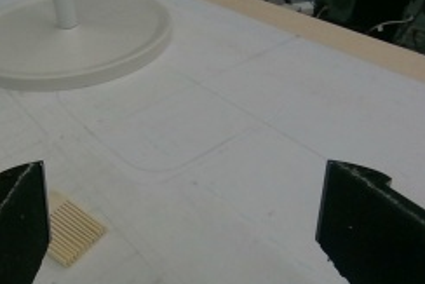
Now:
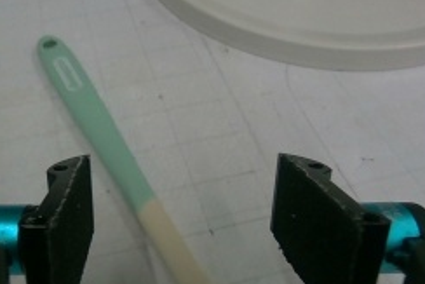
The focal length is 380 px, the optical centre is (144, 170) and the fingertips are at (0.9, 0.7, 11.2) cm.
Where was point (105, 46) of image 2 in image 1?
out of view
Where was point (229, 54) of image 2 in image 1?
[23, 95]
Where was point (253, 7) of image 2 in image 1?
[31, 67]
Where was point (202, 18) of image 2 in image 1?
[4, 80]
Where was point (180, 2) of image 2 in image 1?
out of view
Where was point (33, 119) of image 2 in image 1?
out of view
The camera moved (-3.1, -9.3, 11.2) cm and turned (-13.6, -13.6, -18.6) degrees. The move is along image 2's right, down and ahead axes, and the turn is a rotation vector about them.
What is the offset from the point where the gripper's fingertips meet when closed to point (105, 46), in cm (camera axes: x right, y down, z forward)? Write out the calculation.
In image 1: out of view, so can't triangulate
Estimated depth ≈ 18.6 cm
Right of the camera = (x − centre x) × depth / focal length = (105 − 144) × 18.6 / 380 = -1.9 cm
Down from the camera = (y − centre y) × depth / focal length = (46 − 170) × 18.6 / 380 = -6.1 cm
From the fingertips = (right, down, depth) − fingertips = (-1.9, -6.1, 18.6) − (0.9, 0.7, 11.2) = (-2.8, -6.8, 7.4) cm
Between the fingers? no
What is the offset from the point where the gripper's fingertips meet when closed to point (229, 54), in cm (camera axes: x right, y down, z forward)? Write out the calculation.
In image 1: (23, 95)
Lens distortion: small
Without the rotation = (23, 95) rotated by (13.6, 13.6, 18.6) degrees = (156, -22)
Parallax in y = -22 − 54 = -76 px
Pixels from centre = -22 − 170 = -192 px
Depth = (focal length × move down − pixels from centre × move ahead) / parallax = (380 × (-9.3) − (-192) × 11.2) / (-76) = (-3534 − (-2150.4)) / (-76) = -1383.6 / (-76) = 18.2 cm
Right of the camera = (x − centre x) × depth / focal length = (229 − 144) × 18.2 / 380 = 4.1 cm
Down from the camera = (y − centre y) × depth / focal length = (54 − 170) × 18.2 / 380 = -5.6 cm
From the fingertips = (right, down, depth) − fingertips = (4.1, -5.6, 18.2) − (0.9, 0.7, 11.2) = (3.2, -6.3, 7.0) cm
Between the fingers? no
